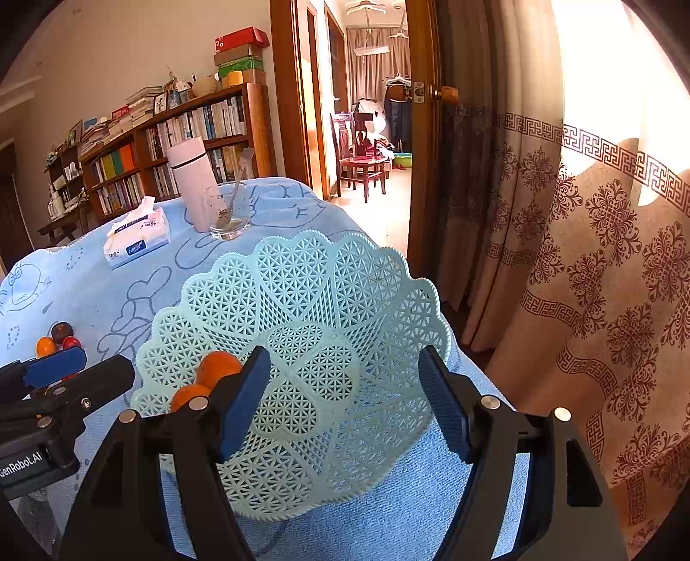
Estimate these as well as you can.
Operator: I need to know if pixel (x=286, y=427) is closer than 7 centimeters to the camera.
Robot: no
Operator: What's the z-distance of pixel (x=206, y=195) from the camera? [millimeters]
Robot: 354 millimeters
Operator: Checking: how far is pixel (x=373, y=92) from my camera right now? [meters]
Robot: 3.912 meters
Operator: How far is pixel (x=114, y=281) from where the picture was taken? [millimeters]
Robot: 300 millimeters
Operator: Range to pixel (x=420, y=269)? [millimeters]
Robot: 848 millimeters
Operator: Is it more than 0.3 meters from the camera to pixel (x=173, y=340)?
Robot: no
